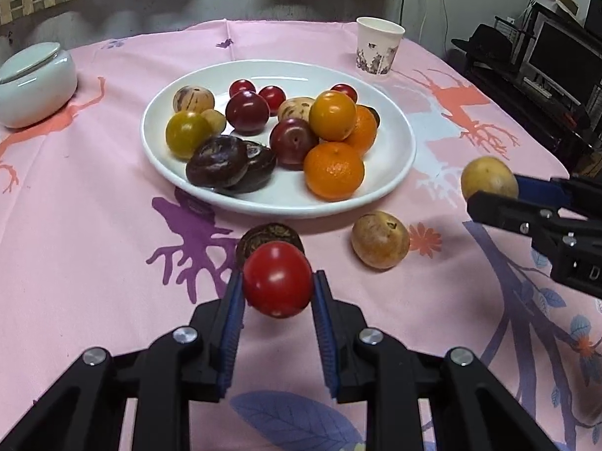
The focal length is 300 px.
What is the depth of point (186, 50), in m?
0.428
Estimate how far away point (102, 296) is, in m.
0.167
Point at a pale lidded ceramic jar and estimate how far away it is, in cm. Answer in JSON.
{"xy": [33, 84], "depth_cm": 26.7}
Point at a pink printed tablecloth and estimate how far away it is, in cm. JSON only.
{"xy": [79, 233], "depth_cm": 19.5}
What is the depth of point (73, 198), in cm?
21.7
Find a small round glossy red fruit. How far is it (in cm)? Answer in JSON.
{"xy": [277, 280], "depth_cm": 10.7}
